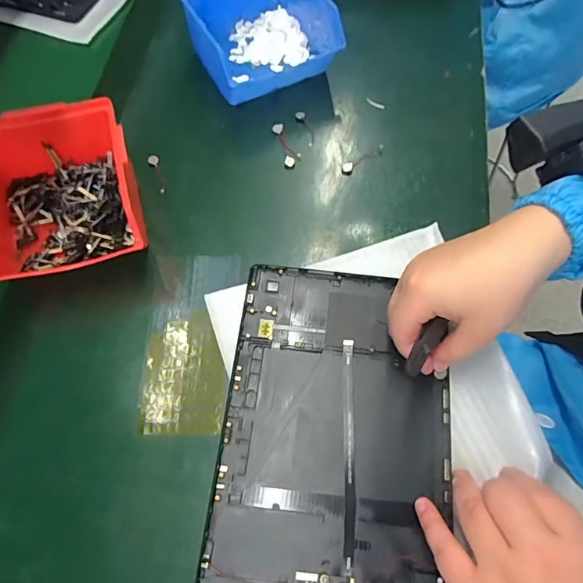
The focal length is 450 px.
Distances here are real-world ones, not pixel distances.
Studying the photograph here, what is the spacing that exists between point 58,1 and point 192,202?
0.348 metres

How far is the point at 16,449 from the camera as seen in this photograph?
31.5 centimetres

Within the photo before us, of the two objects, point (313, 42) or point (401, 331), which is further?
point (313, 42)

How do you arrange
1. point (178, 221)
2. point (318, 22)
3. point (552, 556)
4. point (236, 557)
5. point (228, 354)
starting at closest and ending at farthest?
point (552, 556)
point (236, 557)
point (228, 354)
point (178, 221)
point (318, 22)

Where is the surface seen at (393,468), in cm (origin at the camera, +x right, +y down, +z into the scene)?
(6.9, 12.0, 29.3)

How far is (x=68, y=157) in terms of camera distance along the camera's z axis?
0.411 meters

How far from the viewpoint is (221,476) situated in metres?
0.292

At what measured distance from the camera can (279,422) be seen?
0.309 metres

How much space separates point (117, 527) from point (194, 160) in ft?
1.050

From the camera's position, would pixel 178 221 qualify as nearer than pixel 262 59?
Yes

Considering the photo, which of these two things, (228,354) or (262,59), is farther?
(262,59)

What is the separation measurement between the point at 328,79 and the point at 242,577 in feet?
1.486

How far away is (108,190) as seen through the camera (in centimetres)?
38.8

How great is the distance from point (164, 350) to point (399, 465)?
192mm

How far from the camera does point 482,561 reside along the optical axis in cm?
22.0

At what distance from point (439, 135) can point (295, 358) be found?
268mm

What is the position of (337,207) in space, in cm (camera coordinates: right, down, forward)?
(4.2, -7.3, 41.1)

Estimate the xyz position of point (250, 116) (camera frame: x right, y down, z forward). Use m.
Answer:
(-0.039, -0.169, 0.466)

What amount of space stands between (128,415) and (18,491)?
0.085 meters

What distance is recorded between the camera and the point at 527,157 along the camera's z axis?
0.966 ft

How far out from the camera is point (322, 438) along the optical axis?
30.0 centimetres

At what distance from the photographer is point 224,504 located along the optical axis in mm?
283

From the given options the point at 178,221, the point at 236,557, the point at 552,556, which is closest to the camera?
the point at 552,556
